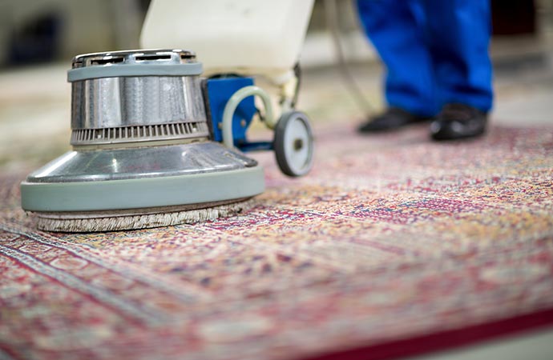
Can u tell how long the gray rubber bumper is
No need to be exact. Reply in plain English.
From one end to the other, the gray rubber bumper is roughly 0.4 m.

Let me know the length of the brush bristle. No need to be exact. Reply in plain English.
The estimated length of the brush bristle is 0.4 m.

